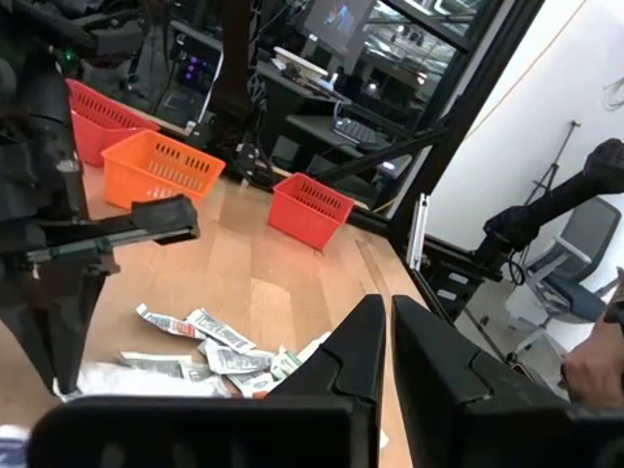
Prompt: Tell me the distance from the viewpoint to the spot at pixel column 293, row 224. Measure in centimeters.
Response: Depth: 62.4 cm.

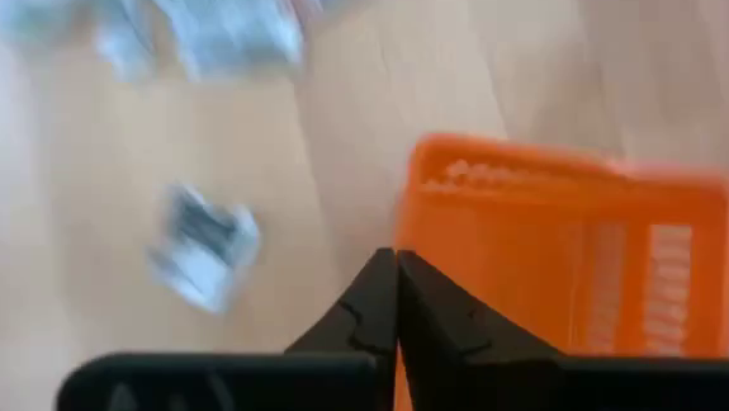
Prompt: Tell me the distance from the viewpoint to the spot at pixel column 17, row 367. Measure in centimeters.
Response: Depth: 20.7 cm.

